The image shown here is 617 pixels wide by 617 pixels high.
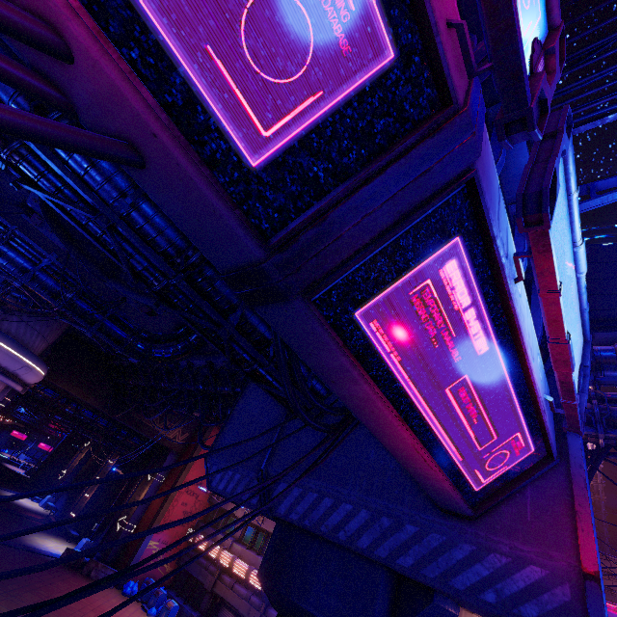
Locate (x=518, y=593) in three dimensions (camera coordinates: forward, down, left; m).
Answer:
(4.14, 3.83, -2.82)

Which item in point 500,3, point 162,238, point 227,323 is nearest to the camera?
point 500,3

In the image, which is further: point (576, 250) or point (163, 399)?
point (163, 399)

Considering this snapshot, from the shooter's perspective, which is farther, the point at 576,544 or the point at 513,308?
the point at 576,544

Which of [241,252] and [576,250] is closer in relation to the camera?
[241,252]

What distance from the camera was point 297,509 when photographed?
6684 millimetres

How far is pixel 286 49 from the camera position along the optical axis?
1537 mm

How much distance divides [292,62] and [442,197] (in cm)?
119

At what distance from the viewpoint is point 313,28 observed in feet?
5.02

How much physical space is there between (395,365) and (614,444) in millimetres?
14401

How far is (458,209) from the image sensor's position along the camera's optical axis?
87.7 inches

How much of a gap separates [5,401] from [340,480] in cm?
2545

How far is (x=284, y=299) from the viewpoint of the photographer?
210 centimetres

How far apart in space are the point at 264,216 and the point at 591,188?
558cm

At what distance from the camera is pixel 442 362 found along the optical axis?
9.56ft

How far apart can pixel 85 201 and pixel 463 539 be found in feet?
24.5

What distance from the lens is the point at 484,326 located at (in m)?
2.86

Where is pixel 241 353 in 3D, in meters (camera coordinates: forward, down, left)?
(6.40, 0.93, 1.39)

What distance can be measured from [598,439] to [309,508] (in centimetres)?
1195

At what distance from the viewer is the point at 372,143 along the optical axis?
6.08 feet

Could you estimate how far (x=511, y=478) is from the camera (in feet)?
14.7

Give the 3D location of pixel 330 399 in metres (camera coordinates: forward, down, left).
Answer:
(7.65, 2.26, -0.54)

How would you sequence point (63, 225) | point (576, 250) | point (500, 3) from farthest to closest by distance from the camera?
point (63, 225) > point (576, 250) > point (500, 3)
